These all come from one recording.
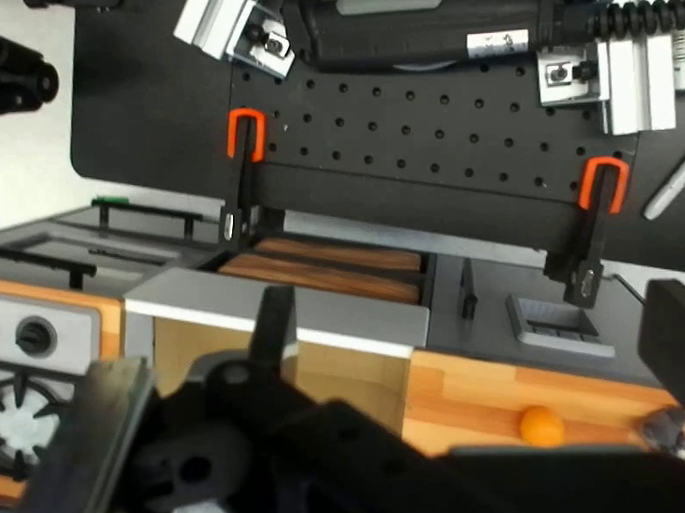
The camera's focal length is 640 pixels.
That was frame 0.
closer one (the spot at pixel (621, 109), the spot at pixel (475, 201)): the spot at pixel (621, 109)
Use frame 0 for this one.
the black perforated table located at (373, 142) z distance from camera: 19.0 in
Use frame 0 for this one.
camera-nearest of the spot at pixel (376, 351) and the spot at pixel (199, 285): the spot at pixel (376, 351)
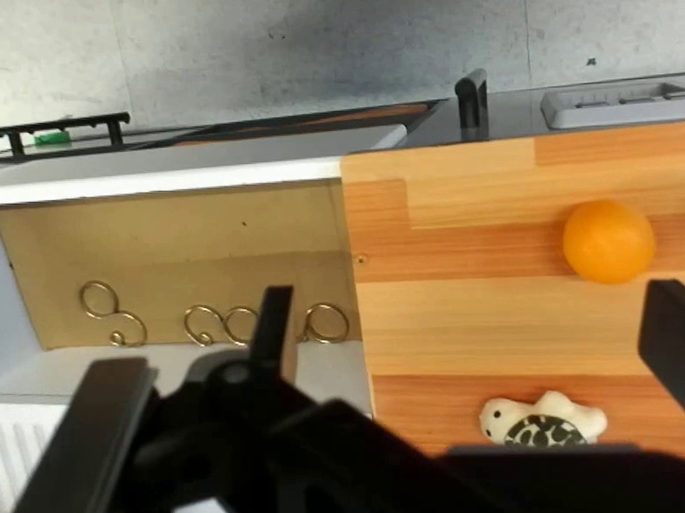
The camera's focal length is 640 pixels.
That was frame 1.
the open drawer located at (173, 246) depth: 19.8 in
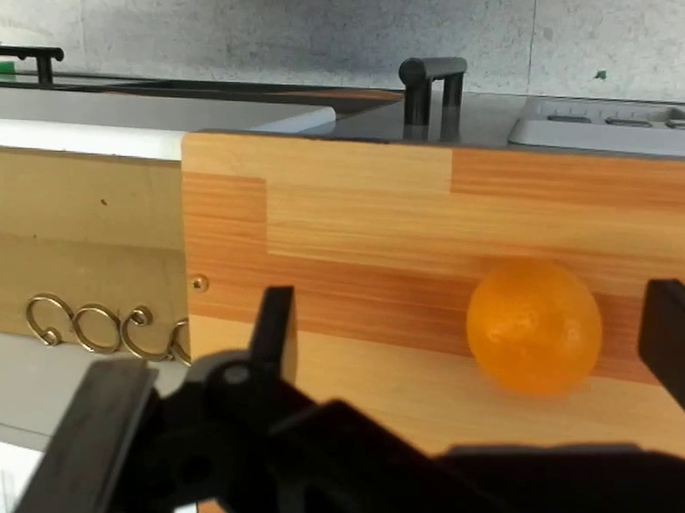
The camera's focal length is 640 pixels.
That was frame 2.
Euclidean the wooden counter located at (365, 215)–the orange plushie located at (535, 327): 2.8 in
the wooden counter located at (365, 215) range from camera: 9.2 in
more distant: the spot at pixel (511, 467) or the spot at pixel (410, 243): the spot at pixel (410, 243)
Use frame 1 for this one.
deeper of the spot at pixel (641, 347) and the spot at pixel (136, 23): the spot at pixel (136, 23)
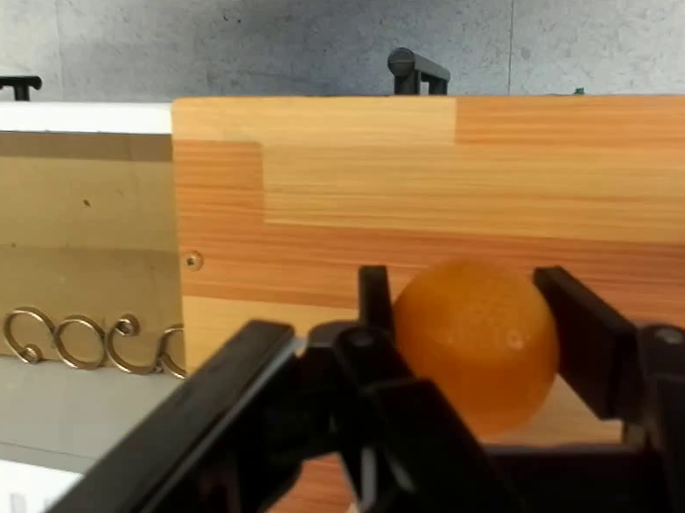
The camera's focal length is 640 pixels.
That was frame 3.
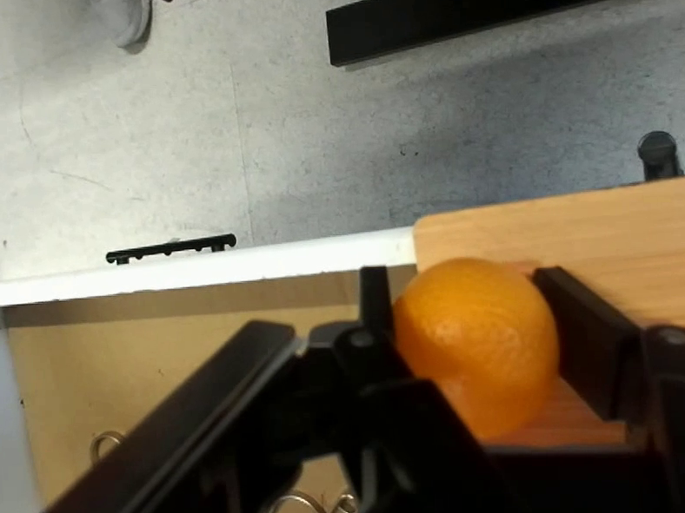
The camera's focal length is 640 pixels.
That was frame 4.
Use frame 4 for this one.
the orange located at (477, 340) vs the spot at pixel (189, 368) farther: the spot at pixel (189, 368)
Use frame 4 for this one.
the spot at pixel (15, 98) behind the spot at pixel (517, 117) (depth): 17.2 in
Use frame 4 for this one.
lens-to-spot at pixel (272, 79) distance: 33.8 in
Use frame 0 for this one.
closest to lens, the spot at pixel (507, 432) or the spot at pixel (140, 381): the spot at pixel (140, 381)
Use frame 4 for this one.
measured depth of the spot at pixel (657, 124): 24.8 in
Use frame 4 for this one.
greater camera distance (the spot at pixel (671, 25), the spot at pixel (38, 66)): the spot at pixel (38, 66)
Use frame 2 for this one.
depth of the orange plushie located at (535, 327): 8.2 in
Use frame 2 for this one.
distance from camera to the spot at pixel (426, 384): 9.7 in
